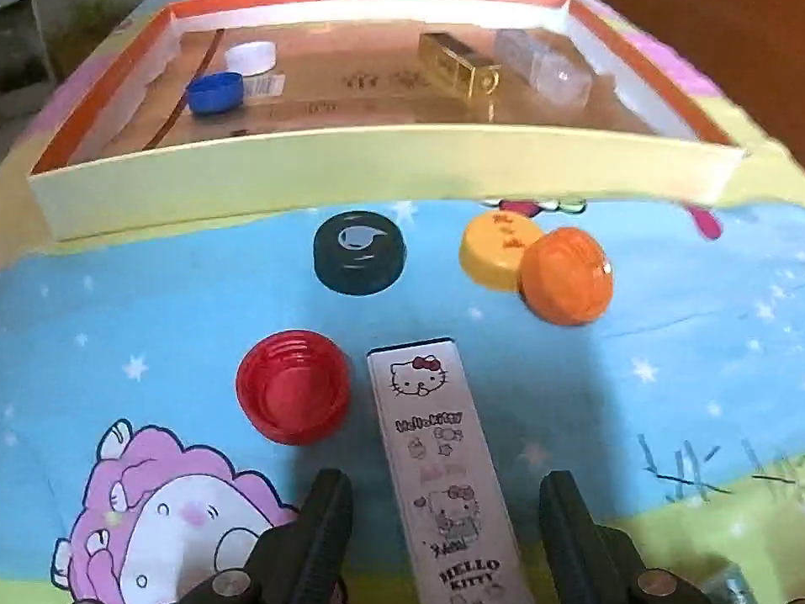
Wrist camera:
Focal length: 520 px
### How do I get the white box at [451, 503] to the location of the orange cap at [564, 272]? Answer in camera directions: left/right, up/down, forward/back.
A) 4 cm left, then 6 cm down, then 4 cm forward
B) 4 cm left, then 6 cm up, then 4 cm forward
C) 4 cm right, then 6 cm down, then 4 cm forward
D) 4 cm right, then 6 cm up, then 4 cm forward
D

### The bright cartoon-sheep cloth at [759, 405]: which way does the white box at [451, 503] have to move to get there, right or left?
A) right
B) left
A

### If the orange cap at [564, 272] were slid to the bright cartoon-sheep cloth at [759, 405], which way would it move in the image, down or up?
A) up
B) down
B

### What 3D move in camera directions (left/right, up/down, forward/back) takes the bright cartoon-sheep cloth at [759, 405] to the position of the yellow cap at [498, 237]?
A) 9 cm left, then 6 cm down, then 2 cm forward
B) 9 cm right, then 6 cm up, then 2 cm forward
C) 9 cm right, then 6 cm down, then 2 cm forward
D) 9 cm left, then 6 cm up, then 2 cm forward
D

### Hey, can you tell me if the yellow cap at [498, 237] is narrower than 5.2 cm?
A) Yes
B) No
A

